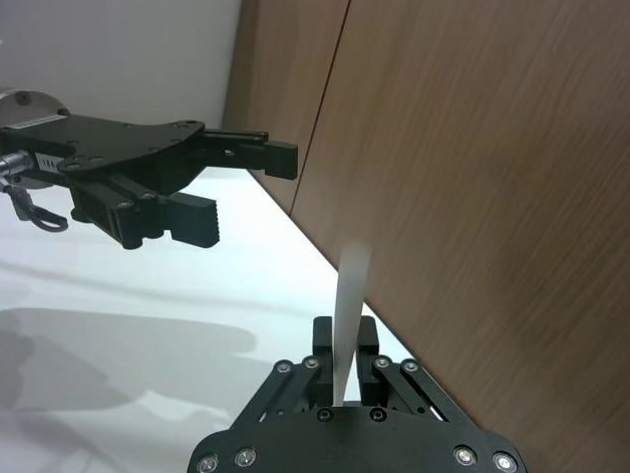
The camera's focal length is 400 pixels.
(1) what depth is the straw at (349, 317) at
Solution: about 13.7 cm
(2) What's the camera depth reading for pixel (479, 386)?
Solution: about 42.8 cm
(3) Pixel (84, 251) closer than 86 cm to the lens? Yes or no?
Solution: yes
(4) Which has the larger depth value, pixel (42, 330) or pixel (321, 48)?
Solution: pixel (321, 48)
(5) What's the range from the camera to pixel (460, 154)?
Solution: about 42.0 cm
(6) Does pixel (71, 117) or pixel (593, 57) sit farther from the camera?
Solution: pixel (593, 57)
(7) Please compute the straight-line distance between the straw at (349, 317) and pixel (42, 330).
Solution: about 37.9 cm
